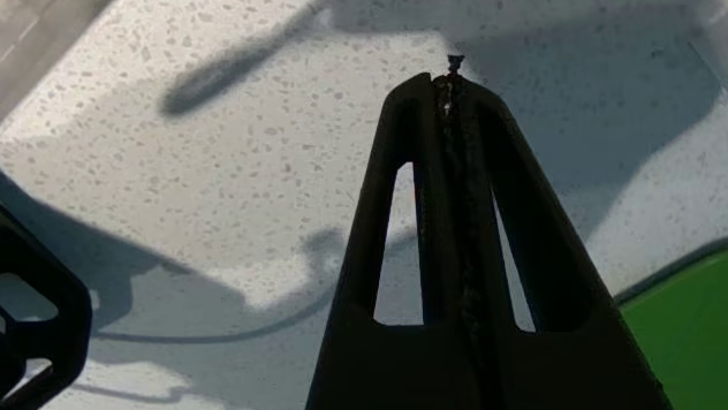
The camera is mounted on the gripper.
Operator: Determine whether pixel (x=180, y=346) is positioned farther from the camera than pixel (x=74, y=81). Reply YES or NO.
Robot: YES
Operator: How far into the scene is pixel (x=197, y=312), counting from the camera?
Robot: 39.1 cm
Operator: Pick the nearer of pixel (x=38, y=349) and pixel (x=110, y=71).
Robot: pixel (x=110, y=71)
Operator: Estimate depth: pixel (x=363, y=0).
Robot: 27.2 cm
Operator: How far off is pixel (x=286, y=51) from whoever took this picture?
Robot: 28.6 cm
